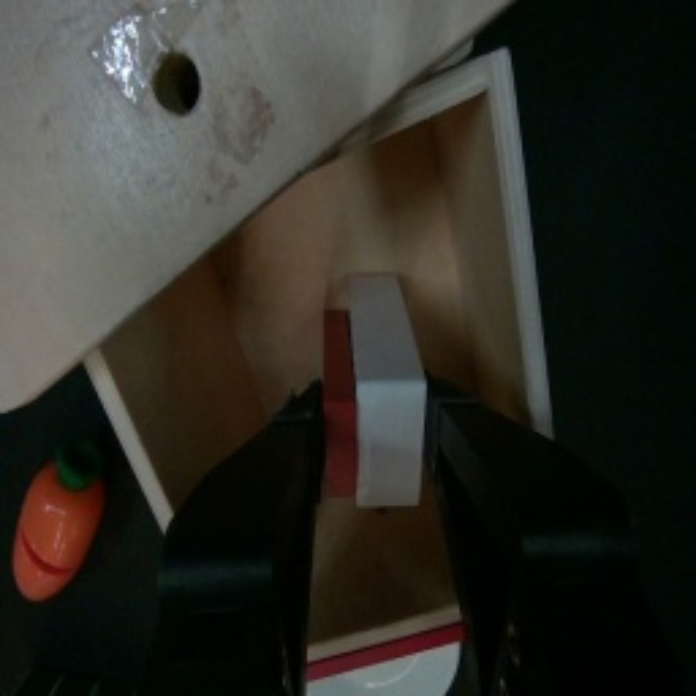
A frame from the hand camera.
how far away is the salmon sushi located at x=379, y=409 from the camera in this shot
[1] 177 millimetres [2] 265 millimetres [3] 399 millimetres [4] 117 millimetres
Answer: 4
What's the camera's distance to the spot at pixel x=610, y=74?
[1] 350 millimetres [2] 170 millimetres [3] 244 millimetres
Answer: 2
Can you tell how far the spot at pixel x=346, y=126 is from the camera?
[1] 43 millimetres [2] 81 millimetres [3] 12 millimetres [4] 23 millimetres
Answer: 2
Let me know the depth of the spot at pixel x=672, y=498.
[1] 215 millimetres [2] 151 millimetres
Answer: 1
